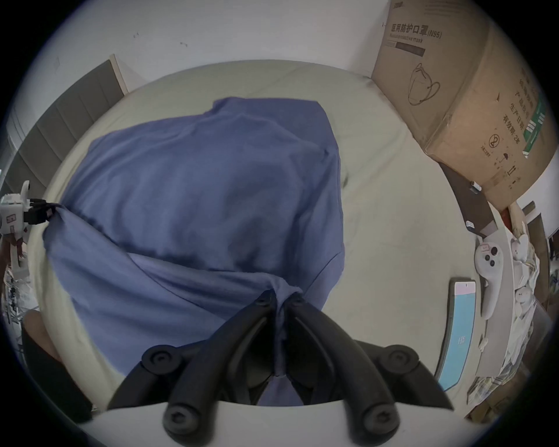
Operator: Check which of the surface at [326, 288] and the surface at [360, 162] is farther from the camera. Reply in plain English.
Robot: I'd go with the surface at [360, 162].
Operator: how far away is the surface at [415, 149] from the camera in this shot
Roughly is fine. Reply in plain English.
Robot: Depth: 23 centimeters.
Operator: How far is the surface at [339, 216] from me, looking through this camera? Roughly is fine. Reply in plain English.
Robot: It's roughly 14 centimeters from the lens.
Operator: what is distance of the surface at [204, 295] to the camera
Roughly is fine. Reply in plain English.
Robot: 12 centimeters or so.
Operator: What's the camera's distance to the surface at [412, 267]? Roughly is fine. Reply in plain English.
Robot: Around 13 centimeters.
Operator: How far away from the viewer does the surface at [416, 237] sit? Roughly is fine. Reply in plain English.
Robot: Around 15 centimeters.
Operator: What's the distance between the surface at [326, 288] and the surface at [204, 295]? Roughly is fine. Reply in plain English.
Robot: Roughly 10 centimeters.
